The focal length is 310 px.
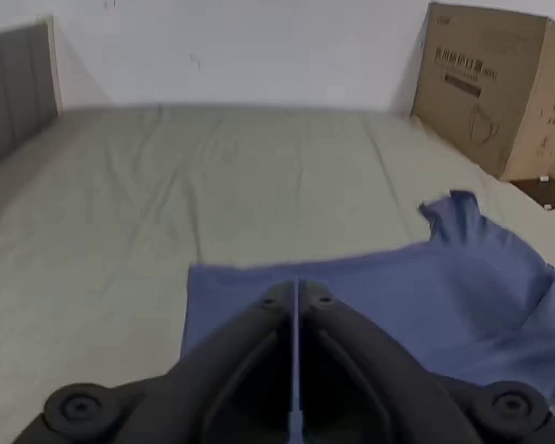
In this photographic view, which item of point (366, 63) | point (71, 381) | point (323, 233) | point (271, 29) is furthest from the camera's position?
point (366, 63)

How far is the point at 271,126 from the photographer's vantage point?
947mm

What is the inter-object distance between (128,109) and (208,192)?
668mm

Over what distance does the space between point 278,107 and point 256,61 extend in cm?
19.5

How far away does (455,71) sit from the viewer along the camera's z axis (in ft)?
2.917

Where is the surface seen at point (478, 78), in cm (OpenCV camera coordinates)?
(66.3, -44.1, 78.7)

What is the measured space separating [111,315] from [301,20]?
1083 mm

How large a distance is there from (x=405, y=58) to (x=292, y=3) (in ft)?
1.739

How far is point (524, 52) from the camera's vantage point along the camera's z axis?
57.1 cm

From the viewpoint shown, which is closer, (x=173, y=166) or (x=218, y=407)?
(x=218, y=407)

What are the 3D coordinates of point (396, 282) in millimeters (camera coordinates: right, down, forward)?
(185, 101, 464)

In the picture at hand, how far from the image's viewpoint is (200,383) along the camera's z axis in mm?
64

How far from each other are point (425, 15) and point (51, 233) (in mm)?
1434

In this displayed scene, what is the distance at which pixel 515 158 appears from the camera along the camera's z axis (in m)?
0.716

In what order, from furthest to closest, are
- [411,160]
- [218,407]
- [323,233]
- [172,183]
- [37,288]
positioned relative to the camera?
[411,160], [172,183], [323,233], [37,288], [218,407]

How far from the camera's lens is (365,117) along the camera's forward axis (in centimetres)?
110.7

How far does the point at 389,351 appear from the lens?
0.073 meters

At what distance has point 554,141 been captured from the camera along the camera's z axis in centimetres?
69.2

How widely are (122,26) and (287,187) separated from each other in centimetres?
88.2

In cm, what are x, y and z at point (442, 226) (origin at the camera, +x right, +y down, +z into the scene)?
(33.4, 2.2, 57.4)

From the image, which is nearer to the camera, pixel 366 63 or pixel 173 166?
pixel 173 166

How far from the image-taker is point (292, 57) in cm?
103.9

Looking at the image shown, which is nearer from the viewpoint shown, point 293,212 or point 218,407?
point 218,407
